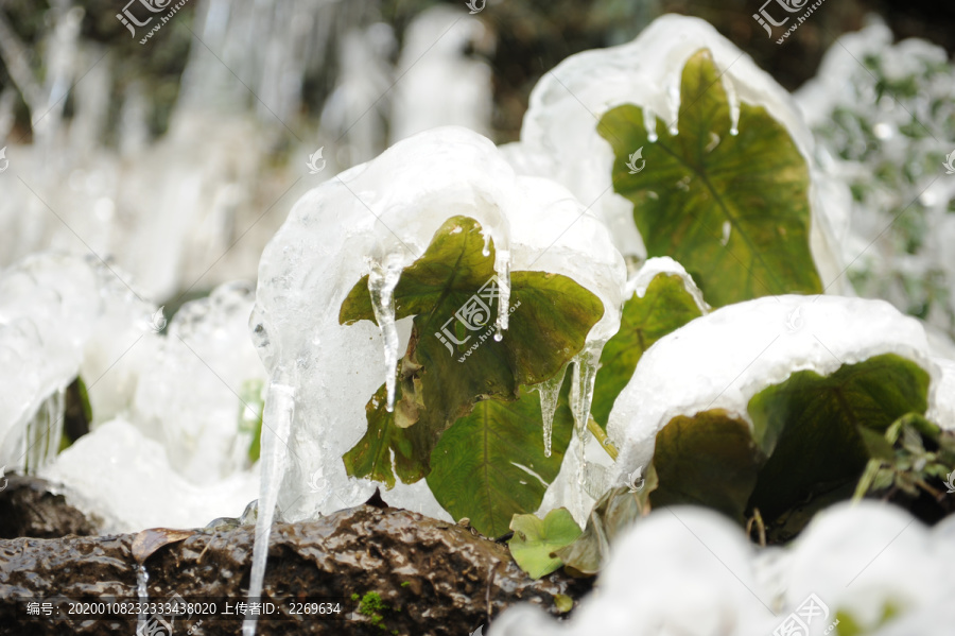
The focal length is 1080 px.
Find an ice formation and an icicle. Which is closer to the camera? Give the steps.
Ice formation: pixel (659, 95), depth ≈ 60.8 cm
Icicle: pixel (584, 409), depth ≈ 48.2 cm
Depths: 48.2 < 60.8
Closer: icicle
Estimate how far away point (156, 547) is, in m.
0.452
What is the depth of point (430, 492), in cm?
51.6
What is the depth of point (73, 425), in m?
0.668
